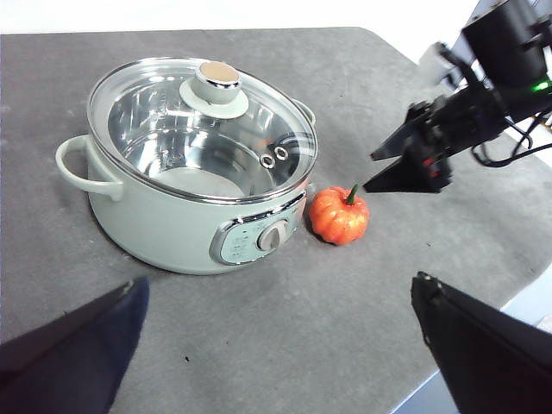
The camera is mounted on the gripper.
Prompt: The lid doesn't move. Which direction in the frame, up or down, does the orange pumpkin have to travel to reach it?
(a) up (b) down
Response: (a) up

Prompt: Measured from the gripper's fingertips, which is closer: the knob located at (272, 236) or the pot located at (200, 153)?
(a) the pot (b) the knob
Response: (b) the knob

Prompt: Which direction, right or left, would a robot push the pot located at (200, 153) to get it to the orange pumpkin?
(a) right (b) left
Response: (a) right

